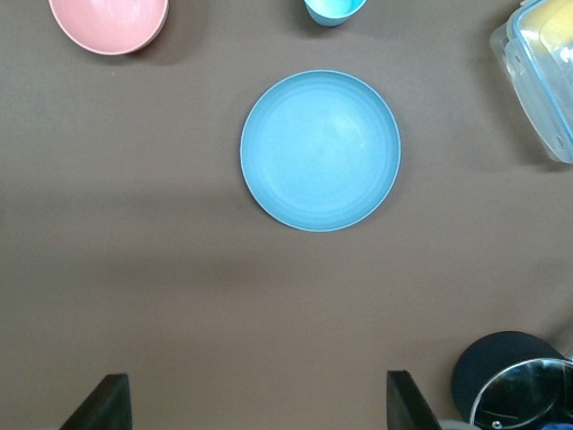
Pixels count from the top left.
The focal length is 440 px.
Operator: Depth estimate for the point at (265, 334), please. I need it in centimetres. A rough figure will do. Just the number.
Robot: 61
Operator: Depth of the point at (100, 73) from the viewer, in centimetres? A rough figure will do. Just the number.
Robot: 55
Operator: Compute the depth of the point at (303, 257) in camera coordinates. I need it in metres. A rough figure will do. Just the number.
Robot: 0.59
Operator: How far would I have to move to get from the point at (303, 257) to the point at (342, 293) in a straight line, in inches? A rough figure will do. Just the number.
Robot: 3
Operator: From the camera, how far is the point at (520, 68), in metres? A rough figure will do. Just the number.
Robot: 0.49
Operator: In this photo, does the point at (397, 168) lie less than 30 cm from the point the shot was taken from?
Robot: No
